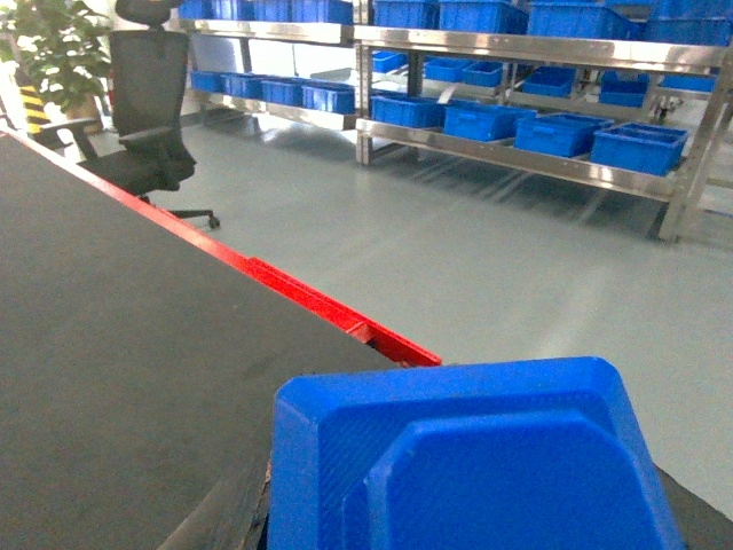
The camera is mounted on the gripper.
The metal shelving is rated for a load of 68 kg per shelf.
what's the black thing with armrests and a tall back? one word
Chair
distance camera the black belt located at (136, 345)
Answer in a sentence.
Measured from the camera, the black belt located at (136, 345) is 49.9 centimetres away.
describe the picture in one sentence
A blue object fills the bottom of the view over a dark surface with a red edge, with an office chair, a plant and metal shelves of blue bins behind it.
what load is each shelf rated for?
Each shelf is rated for 68 kg.
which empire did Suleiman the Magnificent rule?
Suleiman the Magnificent ruled the Ottoman Empire.
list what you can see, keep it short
Blue bins, metal shelves, office chair, plant, dark flat surface with red edge, blue object up close
If I drew a straight line from the spot at pixel (236, 343) to the black belt located at (136, 345), how long would it be? Answer in a sentence.
Between the spot at pixel (236, 343) and the black belt located at (136, 345), the distance is 10.7 centimetres.
